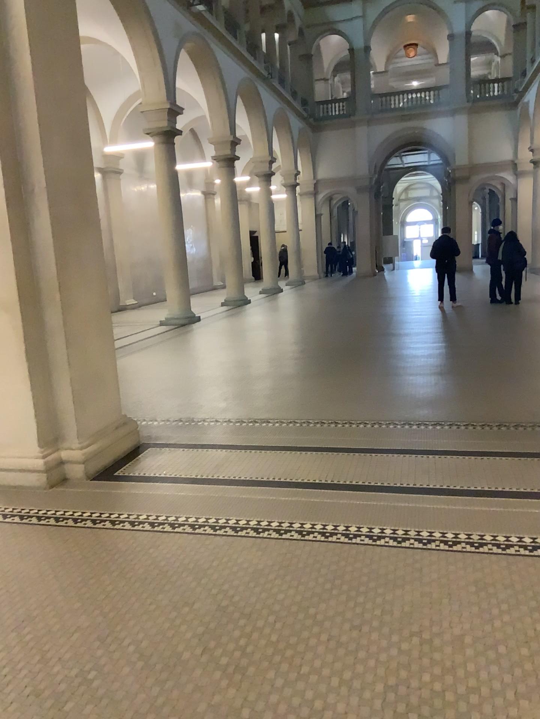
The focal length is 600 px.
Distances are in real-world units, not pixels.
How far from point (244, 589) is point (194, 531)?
70cm

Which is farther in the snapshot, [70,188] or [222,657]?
[70,188]

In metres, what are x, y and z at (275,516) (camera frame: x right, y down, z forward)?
(0.04, 0.96, 3.45)

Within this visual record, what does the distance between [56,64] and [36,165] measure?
2.31 feet

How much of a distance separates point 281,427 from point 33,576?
96.1 inches

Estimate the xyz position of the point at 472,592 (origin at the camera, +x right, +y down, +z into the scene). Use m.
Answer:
(0.88, 1.04, 2.57)

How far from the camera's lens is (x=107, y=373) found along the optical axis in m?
4.77

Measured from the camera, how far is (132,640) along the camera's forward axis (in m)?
2.40

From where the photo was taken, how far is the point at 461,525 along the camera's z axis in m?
3.18

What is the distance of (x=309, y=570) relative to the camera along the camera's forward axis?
285 cm

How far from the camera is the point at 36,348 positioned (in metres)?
4.12

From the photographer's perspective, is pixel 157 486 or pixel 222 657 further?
pixel 157 486

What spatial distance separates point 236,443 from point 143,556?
5.71 feet

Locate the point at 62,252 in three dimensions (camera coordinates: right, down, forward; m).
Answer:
(-1.44, -0.69, 4.14)

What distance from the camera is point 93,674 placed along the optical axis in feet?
7.28

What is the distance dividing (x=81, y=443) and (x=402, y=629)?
2785mm

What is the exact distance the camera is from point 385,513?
3.38 m

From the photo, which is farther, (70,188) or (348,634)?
(70,188)

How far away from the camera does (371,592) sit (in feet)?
8.63

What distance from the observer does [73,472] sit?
4.25 m

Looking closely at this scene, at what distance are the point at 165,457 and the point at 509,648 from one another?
289 cm
